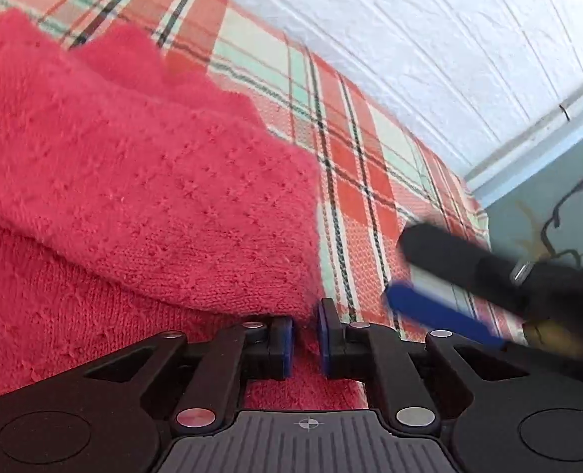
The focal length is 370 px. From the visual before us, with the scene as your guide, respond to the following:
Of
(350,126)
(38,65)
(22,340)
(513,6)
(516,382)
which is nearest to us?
(516,382)

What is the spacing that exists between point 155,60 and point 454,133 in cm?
54.5

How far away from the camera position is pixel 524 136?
1.935 feet

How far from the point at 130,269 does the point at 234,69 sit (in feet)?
0.671

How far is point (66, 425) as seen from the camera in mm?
53

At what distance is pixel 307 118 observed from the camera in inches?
11.97

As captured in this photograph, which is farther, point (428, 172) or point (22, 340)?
point (428, 172)

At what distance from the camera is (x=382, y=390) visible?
0.226 ft

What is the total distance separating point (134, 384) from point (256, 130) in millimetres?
154

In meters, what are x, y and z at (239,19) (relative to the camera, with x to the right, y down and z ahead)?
(-0.053, -0.211, 0.319)

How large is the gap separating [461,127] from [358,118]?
12.13 inches

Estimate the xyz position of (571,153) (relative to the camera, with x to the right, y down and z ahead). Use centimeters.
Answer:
(58.9, -16.9, 61.1)

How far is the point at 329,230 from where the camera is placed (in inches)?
9.75

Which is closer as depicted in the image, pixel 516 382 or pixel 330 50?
pixel 516 382

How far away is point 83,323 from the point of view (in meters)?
0.107

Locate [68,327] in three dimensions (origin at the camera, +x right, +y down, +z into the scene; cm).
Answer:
(-7.2, 3.0, 10.3)

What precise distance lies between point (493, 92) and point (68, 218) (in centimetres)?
62.4

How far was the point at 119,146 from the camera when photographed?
0.449 feet

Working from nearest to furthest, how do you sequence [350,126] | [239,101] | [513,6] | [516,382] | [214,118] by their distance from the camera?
[516,382]
[214,118]
[239,101]
[350,126]
[513,6]

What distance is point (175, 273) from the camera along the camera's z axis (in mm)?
132

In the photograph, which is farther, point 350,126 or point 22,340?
point 350,126

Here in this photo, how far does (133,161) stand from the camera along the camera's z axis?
0.139 metres

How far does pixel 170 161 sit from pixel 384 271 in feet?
0.599
